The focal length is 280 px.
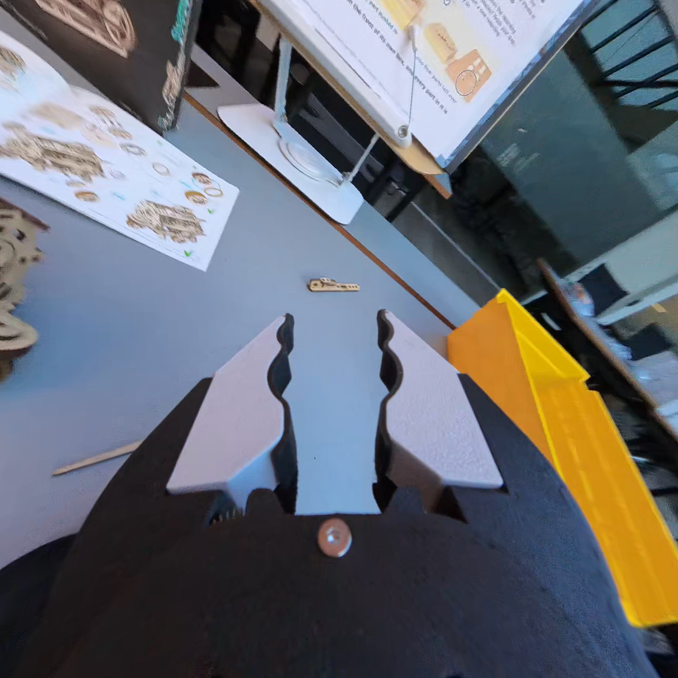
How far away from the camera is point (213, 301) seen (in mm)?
223

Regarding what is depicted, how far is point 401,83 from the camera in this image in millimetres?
311

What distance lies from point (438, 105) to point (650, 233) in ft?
16.027

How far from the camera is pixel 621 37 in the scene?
2.775 m

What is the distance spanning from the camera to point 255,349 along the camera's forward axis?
4.15 inches

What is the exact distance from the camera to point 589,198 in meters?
3.418

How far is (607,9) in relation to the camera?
2.768 meters

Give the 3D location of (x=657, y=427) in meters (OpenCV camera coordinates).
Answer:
(2.449, 0.680, 2.208)

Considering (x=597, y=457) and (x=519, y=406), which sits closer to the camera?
(x=519, y=406)

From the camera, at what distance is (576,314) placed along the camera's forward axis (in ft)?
5.763

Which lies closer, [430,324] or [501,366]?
[501,366]

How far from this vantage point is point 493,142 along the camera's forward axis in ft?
11.517

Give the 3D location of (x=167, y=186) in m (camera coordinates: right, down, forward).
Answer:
(-0.155, -0.137, 0.254)

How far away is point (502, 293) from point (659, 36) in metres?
4.532

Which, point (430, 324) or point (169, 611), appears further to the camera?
point (430, 324)

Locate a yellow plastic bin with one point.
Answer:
(550, 422)

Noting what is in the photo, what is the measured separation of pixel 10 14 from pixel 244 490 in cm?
45.5

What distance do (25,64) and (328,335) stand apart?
12.62 inches
